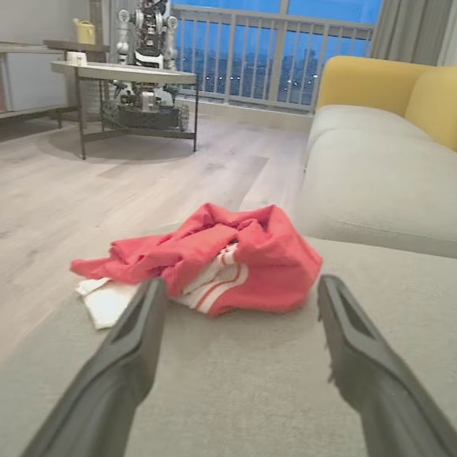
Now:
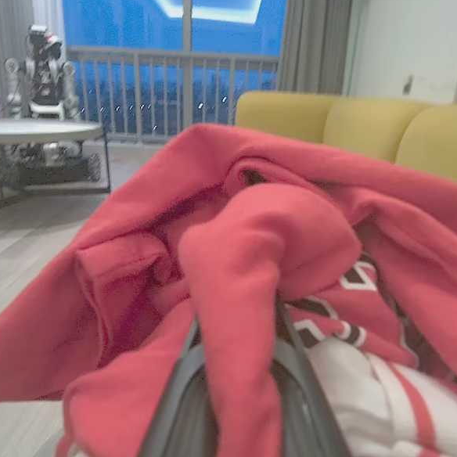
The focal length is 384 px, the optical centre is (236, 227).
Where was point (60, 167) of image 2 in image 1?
[154, 114]
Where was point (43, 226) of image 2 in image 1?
[136, 157]
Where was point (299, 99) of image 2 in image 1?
[389, 66]
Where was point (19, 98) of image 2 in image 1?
[126, 47]
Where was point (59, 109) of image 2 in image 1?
[160, 60]
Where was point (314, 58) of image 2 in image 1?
[410, 28]
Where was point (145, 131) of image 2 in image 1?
[233, 91]
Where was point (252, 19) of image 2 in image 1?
out of view
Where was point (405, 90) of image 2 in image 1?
out of view
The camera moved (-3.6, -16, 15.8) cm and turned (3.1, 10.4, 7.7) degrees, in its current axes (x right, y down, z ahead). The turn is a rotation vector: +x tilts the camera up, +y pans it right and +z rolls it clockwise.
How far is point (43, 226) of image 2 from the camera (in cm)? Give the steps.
Same point in image 1: (136, 157)
Lens distortion: small
Corrected for the turn = (136, 157) rotated by (-3.1, -10.4, -7.7) degrees = (50, 194)
Parallax in y = 194 − 226 = -32 px
Pixels from centre = 194 − 227 = -33 px
Depth = (focal length × move down − pixels from centre × move ahead) / parallax = (384 × (-16) − (-33) × 15.8) / (-32) = (-6144 − (-521.4)) / (-32) = -5622.6 / (-32) = 175.7 cm
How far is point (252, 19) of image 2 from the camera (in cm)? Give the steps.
Same point in image 1: out of view, so can't triangulate
Depth ≈ 304.8 cm
